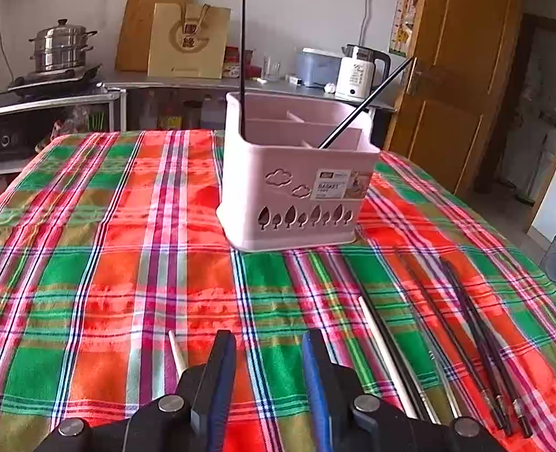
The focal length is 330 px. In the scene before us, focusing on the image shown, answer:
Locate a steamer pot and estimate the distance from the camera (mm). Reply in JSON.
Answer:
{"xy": [62, 46], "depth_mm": 973}

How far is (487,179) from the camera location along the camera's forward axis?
3.012 meters

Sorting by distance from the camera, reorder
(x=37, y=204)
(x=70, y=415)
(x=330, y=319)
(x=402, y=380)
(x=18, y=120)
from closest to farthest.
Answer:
(x=70, y=415)
(x=402, y=380)
(x=330, y=319)
(x=37, y=204)
(x=18, y=120)

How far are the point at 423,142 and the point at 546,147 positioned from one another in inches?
116.89

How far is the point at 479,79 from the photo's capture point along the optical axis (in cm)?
143.7

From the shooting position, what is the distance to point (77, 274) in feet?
0.840

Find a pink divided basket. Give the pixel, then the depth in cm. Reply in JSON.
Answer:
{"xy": [297, 187], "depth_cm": 31.8}

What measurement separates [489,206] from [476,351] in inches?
123.79

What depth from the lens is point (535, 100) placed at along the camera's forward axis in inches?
107.56

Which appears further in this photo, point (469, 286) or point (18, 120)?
point (18, 120)

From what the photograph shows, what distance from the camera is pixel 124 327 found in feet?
0.727

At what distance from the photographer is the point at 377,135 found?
57.54 inches

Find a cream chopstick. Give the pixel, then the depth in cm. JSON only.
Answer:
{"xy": [176, 354], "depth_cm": 21.3}

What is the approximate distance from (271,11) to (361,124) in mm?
1426

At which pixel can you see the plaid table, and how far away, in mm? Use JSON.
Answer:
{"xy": [58, 285], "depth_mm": 239}

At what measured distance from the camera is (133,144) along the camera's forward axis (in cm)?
53.9

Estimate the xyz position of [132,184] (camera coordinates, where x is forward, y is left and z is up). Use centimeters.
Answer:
(41.4, 19.3, 5.8)

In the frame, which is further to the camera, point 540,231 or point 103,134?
point 540,231

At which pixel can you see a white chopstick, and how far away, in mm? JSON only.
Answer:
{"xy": [386, 356], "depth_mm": 240}

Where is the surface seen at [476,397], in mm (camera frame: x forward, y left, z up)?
(211, -165, -136)

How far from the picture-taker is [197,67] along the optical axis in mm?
1245

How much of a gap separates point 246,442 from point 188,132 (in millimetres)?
569
